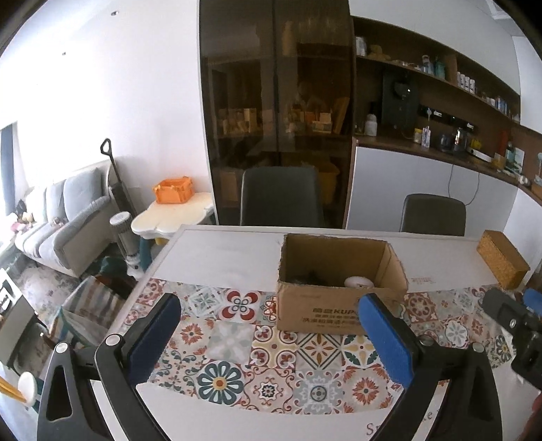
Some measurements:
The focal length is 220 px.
Give an estimate of the distance between the surface at (x=115, y=89) and the surface at (x=254, y=114). No need to be exact. Spell it out.
Answer:
Fifty-eight inches
Depth to the surface at (x=192, y=77), please. No need to be exact. Spell it out.
Answer:
Fifty inches
Where along the depth axis is the surface at (x=446, y=152), counting from the camera? No need to be exact. Spell it out.
Answer:
Forty inches
Between the surface at (x=285, y=340) and the surface at (x=250, y=161), what's the distance? No need to be exact. Spell it out.
Answer:
Forty-three inches
